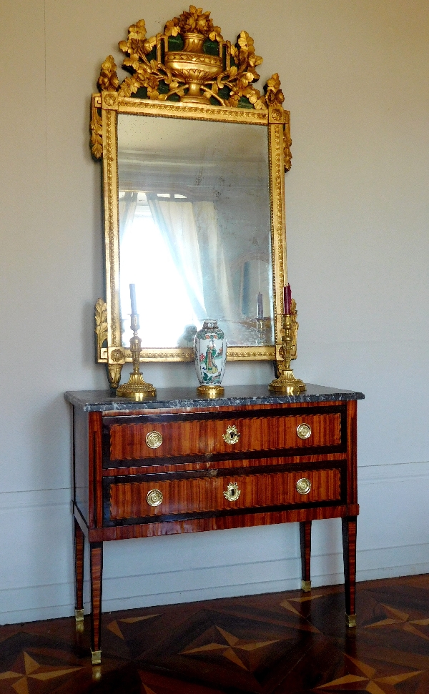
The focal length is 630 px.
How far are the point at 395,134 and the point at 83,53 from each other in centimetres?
155

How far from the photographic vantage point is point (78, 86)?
2.67m

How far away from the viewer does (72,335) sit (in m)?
2.68

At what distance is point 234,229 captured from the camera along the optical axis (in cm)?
282

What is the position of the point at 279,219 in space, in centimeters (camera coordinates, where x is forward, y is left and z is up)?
(287, -30, 58)

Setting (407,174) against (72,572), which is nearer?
(72,572)

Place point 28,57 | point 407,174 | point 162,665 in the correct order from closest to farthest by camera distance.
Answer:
point 162,665 → point 28,57 → point 407,174

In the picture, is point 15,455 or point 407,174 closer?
point 15,455

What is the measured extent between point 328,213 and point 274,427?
1193mm

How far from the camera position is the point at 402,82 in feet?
10.3

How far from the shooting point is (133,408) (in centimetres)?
220

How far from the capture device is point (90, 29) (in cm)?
268

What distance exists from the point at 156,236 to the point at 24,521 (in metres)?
1.33

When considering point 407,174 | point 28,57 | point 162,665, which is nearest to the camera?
point 162,665

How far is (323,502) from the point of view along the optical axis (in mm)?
2443

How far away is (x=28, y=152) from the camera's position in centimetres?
261

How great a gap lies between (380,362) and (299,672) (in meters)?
1.52

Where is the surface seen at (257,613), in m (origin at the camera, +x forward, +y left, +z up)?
(2.63, -0.18, -1.12)

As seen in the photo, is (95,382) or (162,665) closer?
(162,665)

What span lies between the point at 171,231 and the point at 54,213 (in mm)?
502

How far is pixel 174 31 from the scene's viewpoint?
2.73 meters

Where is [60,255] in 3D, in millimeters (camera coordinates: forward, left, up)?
(2658, 655, 389)

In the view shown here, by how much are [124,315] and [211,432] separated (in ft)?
2.28
